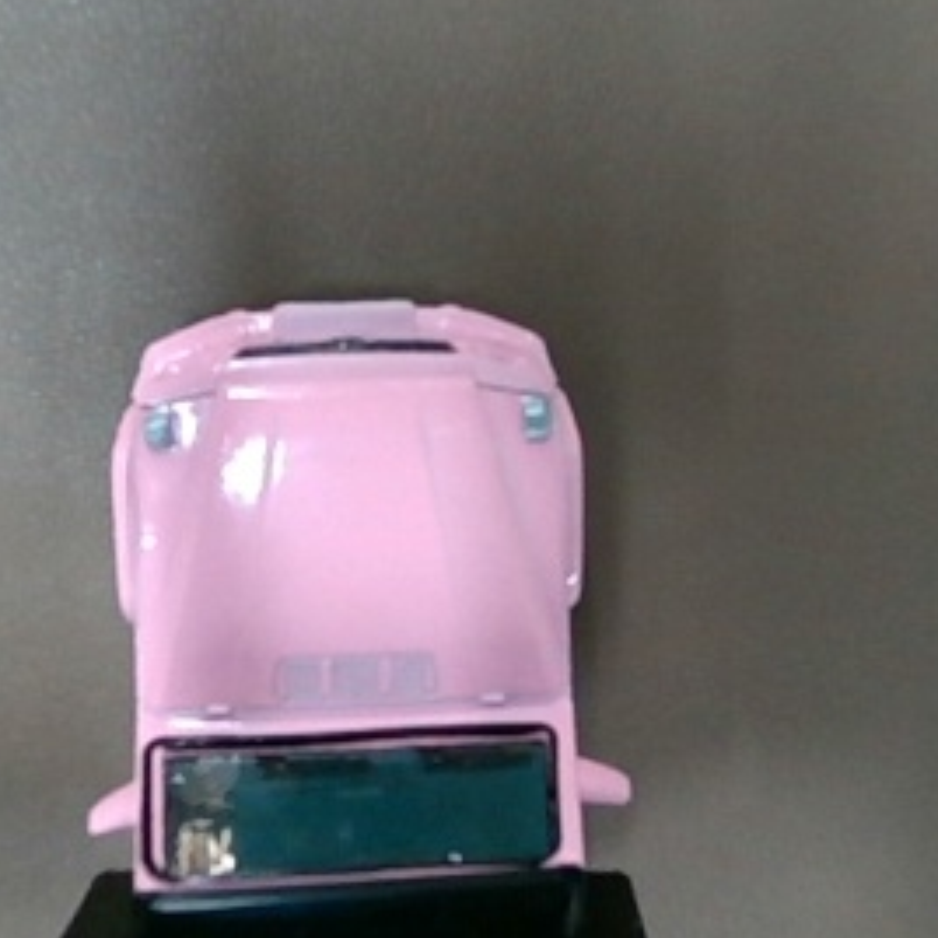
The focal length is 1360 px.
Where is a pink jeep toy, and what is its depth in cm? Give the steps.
Location: (344, 474)
Edge pixels: (326, 306), (364, 872)
Span in pixels = sqrt((364 - 326)^2 + (872 - 306)^2) = 567 px
Real span: about 5.5 cm
Depth = focal length * real span / span in pixels = 1360 * 5.5 / 567 = 13.2 cm
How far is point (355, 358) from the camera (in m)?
0.132
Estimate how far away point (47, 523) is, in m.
0.166
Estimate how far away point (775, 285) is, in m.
0.168
